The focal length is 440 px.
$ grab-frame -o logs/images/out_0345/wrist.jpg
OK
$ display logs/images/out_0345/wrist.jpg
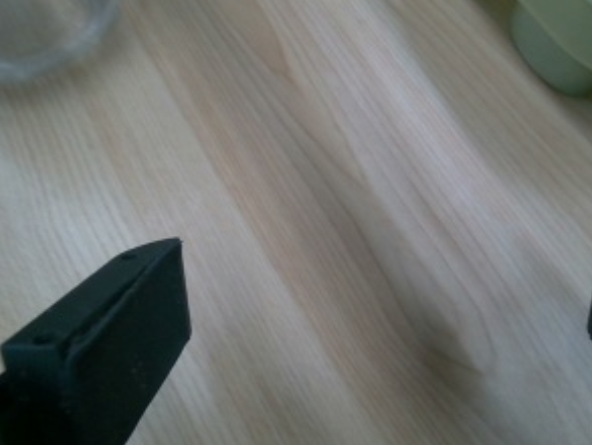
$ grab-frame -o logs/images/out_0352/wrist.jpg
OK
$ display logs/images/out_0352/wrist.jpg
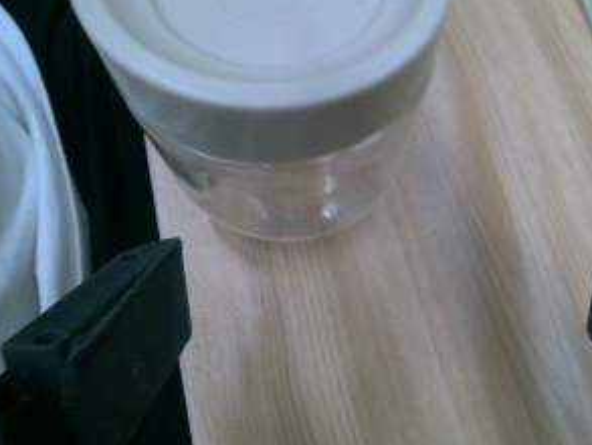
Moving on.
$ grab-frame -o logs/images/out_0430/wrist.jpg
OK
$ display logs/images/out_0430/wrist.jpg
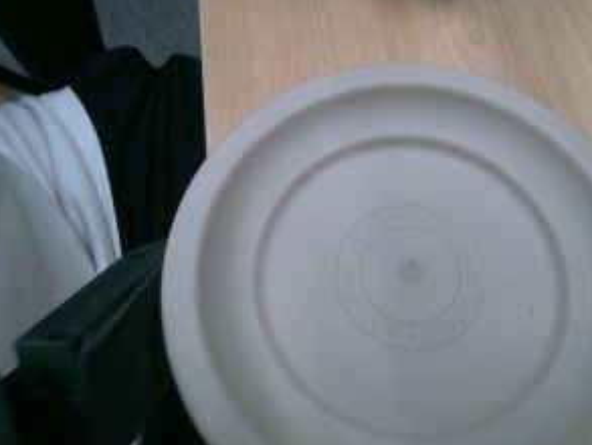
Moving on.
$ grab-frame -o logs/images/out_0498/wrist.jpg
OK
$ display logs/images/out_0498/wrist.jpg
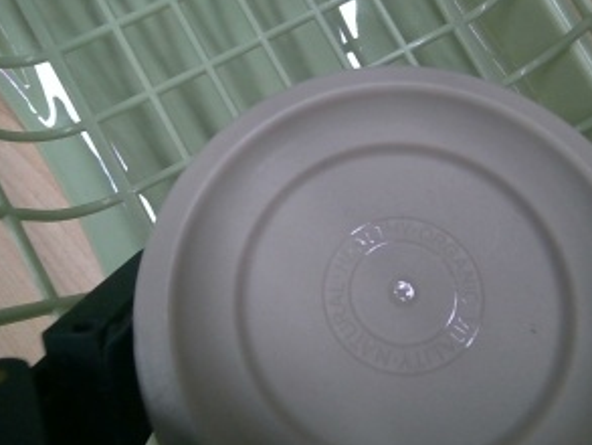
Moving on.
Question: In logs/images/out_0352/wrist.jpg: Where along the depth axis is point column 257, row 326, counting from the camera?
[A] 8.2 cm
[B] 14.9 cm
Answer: [B]

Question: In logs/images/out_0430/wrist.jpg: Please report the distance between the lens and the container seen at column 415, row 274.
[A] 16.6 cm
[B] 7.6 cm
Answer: [B]

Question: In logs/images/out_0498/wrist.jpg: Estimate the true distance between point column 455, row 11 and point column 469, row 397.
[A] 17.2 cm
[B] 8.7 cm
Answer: [A]

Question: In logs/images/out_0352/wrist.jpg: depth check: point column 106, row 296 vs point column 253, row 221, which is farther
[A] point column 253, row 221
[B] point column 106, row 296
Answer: [A]

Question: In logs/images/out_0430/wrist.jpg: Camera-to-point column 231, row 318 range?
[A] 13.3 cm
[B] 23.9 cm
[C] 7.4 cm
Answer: [C]

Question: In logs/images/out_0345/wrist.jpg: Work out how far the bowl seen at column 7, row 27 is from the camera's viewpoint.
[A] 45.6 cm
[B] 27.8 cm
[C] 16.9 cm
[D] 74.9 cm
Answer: [C]

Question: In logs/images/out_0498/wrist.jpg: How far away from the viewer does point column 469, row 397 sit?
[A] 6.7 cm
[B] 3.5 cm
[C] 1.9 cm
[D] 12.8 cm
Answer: [A]

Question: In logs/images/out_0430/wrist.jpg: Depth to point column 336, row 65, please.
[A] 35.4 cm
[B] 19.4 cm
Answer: [B]

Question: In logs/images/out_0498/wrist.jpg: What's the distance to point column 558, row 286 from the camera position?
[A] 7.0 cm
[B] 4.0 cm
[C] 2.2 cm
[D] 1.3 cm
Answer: [A]

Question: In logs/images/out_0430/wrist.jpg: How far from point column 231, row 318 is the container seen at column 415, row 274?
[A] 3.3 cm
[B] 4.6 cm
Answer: [A]

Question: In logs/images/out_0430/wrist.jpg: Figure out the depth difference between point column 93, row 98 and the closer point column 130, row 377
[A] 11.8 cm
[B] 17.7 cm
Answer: [B]

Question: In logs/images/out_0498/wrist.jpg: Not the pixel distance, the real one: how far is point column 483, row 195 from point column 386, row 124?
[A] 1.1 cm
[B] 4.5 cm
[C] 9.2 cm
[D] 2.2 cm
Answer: [D]

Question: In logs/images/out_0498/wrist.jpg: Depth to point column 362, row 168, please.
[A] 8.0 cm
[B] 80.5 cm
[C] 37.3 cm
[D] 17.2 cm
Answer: [A]

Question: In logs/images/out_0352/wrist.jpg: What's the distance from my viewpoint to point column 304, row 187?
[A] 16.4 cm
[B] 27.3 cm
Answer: [A]

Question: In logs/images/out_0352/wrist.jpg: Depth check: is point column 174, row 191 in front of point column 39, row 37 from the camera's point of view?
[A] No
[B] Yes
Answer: [B]

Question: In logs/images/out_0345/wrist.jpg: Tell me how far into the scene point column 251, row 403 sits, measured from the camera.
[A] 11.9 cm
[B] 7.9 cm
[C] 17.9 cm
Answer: [A]

